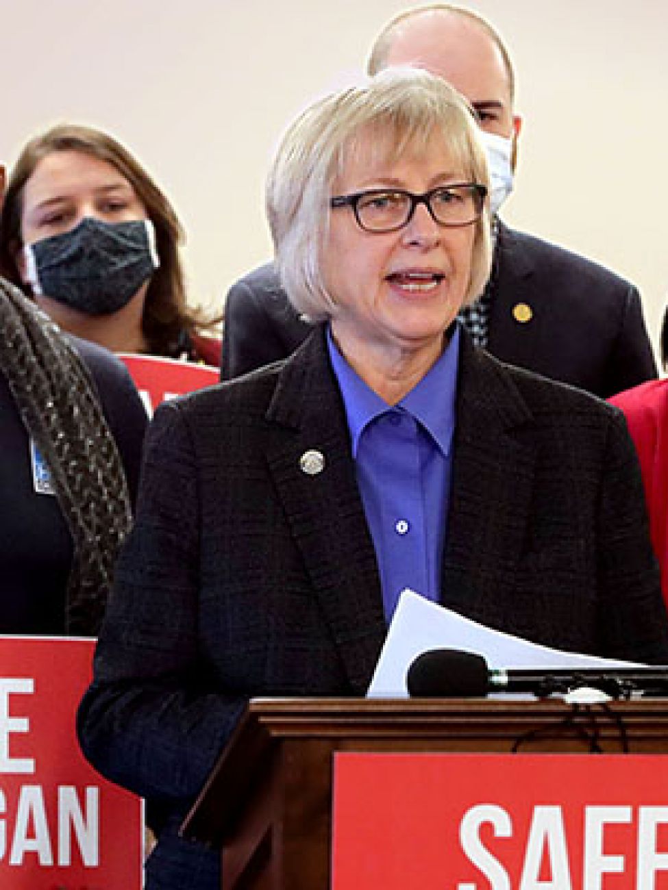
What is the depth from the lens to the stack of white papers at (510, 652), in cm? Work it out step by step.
Edge pixels: (404, 591), (639, 666)
Actual size across the line of sight: about 19.5 cm
Size in the image = sqrt((639 - 404)^2 + (666 - 591)^2) = 247 px
Focal length: about 3630 px
Distance from the camera = focal length * actual size / size in the image = 3630 * 19.5 / 247 = 286.6 cm
